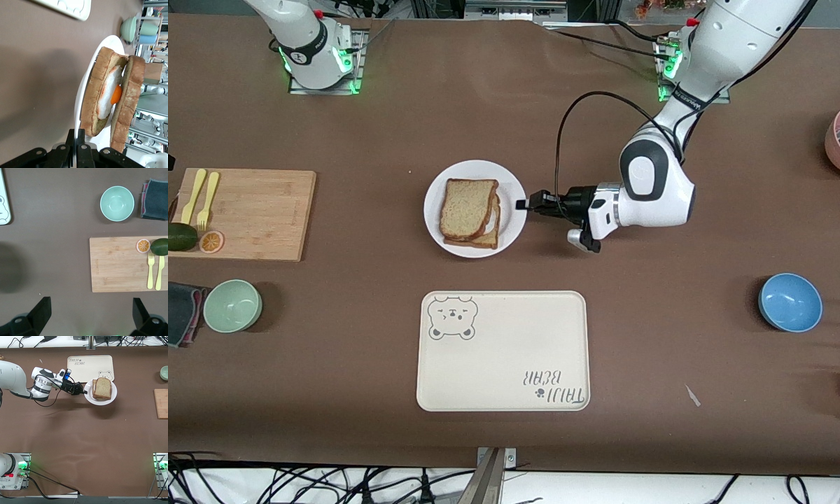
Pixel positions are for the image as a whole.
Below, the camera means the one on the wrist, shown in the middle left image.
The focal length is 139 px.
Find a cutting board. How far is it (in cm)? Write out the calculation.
Position in the image: (123, 264)
Edges: (130, 236), (131, 291)
Apparent size = √((131 − 130)² + (291 − 236)²) = 55 px
True size ≈ 23.7 cm
Distance from the camera = focal length × true size ÷ apparent size = 139 × 23.7 ÷ 55 = 59.9 cm
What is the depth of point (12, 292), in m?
0.622
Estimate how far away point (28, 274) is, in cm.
60.4
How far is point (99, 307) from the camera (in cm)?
63.1
